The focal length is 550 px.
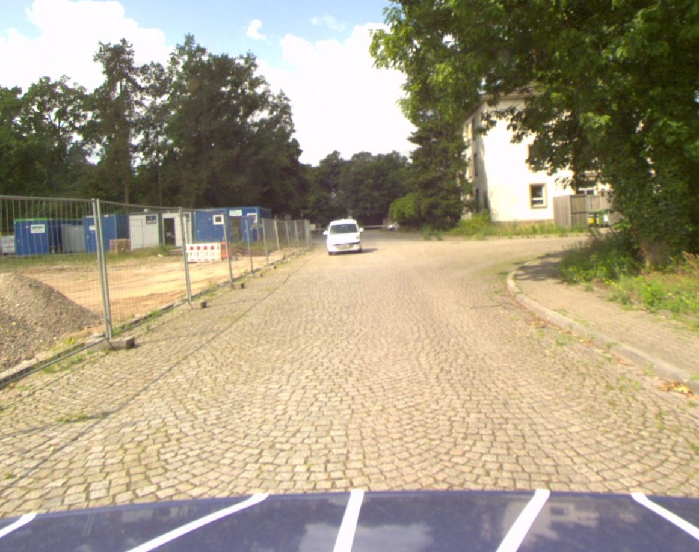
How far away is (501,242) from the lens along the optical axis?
33.2m

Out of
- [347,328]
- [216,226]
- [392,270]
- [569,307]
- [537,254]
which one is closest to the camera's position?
[347,328]

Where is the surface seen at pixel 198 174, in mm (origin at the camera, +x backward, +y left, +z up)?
(-57883, 15969, 10963)

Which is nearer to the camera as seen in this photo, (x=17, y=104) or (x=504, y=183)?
(x=504, y=183)

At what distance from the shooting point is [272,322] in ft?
31.4

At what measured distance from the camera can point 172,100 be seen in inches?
2220

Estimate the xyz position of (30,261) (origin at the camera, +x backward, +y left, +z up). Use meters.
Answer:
(-36.41, 20.82, 1.03)

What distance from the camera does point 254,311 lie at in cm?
1091

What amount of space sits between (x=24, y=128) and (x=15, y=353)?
78.4 metres

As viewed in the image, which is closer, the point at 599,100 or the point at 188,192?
the point at 599,100

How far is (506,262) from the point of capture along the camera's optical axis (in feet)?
67.4

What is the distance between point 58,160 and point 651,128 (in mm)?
81082

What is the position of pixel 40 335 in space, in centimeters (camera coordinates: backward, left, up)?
(-1064, 583, -108)

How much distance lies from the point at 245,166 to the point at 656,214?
60.0 m

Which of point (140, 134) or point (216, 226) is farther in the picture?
point (140, 134)

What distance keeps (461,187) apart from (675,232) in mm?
41961

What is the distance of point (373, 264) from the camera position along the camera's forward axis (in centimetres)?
2167

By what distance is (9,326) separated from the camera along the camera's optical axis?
931cm

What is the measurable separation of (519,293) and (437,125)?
3862 centimetres

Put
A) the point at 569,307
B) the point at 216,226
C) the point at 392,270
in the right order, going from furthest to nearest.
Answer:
the point at 216,226 → the point at 392,270 → the point at 569,307

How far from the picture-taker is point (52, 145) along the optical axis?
6861cm

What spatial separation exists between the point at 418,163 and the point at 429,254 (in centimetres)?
2344

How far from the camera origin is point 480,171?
168 feet
